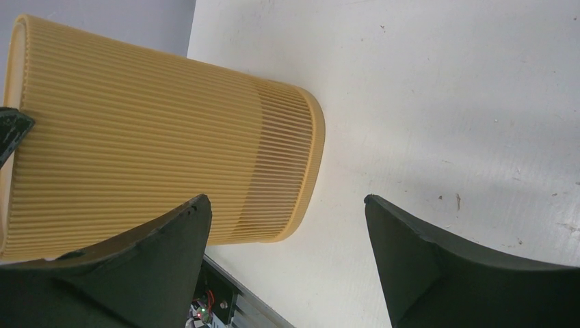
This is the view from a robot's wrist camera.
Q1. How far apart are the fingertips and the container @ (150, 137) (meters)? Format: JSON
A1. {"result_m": 0.162}

